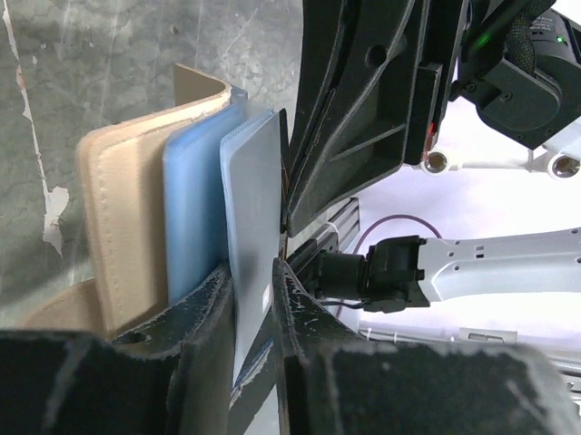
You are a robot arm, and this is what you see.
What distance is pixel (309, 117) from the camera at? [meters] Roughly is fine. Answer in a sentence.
Pixel (309, 117) is at a depth of 0.17 m.
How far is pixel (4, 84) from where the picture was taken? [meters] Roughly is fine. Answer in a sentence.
The camera sees pixel (4, 84) at a depth of 0.16 m.
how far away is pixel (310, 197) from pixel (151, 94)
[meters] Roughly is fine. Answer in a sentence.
In the real scene, pixel (151, 94) and pixel (310, 197) are separated by 0.14 m, point to point.
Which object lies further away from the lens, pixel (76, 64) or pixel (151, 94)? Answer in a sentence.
Between pixel (76, 64) and pixel (151, 94), the object deeper in the scene is pixel (151, 94).
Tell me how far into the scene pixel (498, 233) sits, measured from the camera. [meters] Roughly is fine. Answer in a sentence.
The distance between the lens and pixel (498, 233) is 0.72 m.
